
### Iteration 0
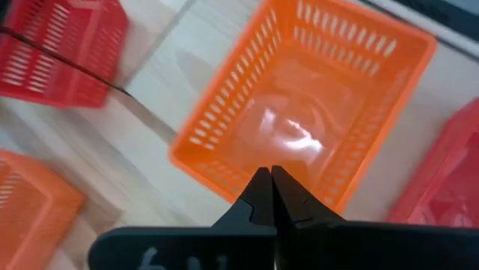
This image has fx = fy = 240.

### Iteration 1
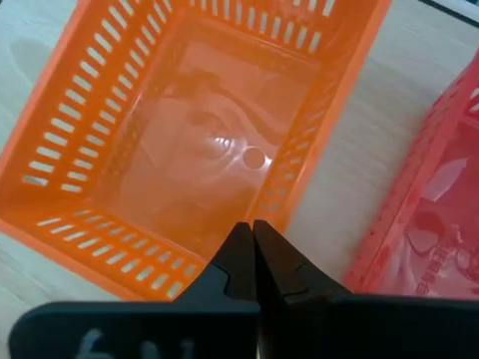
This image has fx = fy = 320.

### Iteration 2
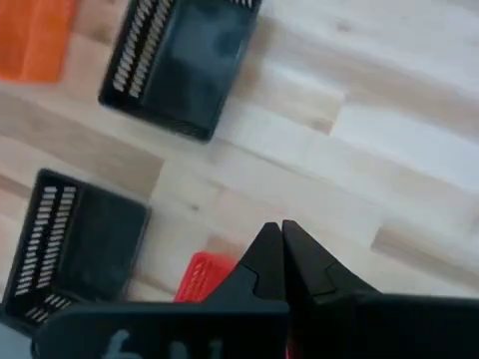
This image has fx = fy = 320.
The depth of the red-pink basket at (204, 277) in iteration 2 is 29 cm.
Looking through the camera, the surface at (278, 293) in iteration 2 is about 6 cm away.
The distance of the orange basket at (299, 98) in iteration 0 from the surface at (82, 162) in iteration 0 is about 26 cm.
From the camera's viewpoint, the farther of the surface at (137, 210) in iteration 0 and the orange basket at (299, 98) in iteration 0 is the surface at (137, 210) in iteration 0.
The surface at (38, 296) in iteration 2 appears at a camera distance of 35 cm.
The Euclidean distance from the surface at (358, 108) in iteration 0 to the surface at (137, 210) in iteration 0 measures 25 cm.
